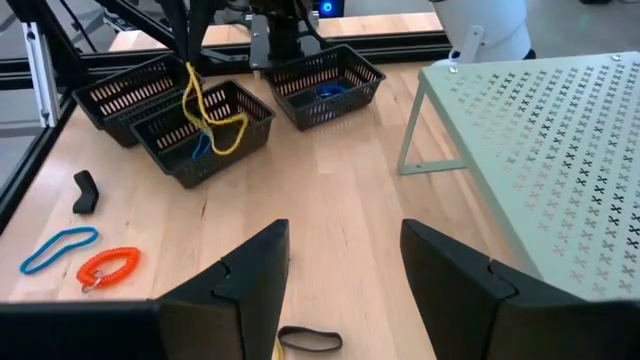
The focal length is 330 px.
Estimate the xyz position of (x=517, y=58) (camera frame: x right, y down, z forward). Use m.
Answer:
(0.293, -0.176, 0.474)

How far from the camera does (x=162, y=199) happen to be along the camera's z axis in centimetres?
40.4

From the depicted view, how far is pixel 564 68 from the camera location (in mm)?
314

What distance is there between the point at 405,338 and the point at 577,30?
3032 mm

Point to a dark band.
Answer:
[310,340]

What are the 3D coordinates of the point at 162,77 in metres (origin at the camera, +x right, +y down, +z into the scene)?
(-0.253, -0.163, 0.526)

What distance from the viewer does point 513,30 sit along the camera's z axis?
44.5 centimetres

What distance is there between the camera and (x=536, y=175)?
0.752ft

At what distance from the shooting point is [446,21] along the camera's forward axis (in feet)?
1.51

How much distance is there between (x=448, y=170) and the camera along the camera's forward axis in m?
0.43

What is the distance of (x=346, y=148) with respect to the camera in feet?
1.51

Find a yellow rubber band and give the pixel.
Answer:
(192, 100)

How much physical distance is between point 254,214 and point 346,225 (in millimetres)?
110

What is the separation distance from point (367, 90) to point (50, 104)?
478 millimetres

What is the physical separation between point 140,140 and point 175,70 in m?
0.19

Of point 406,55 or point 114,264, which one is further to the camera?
point 406,55

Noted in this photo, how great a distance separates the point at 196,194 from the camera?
0.41 m

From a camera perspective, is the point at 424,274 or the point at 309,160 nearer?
the point at 424,274

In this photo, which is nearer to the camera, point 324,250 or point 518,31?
point 324,250
